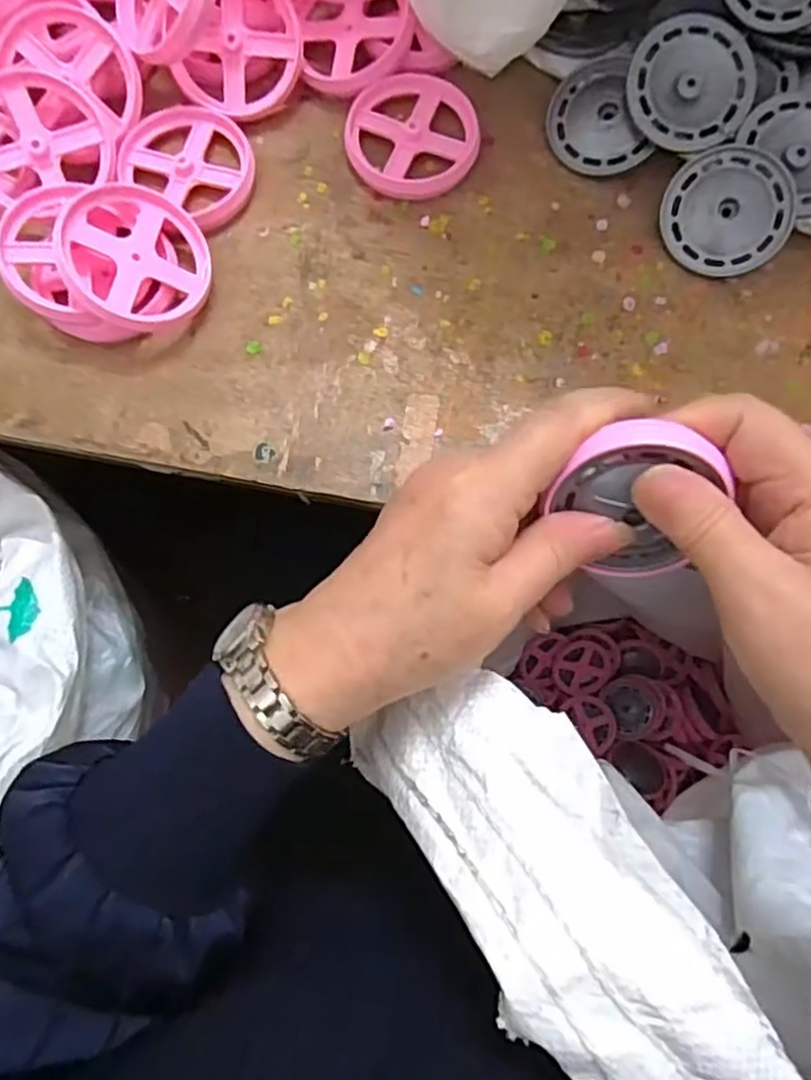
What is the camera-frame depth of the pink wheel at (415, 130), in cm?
35.1
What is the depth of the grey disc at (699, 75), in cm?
33.2
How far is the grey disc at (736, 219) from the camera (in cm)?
33.4
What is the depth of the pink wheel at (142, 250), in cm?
32.0
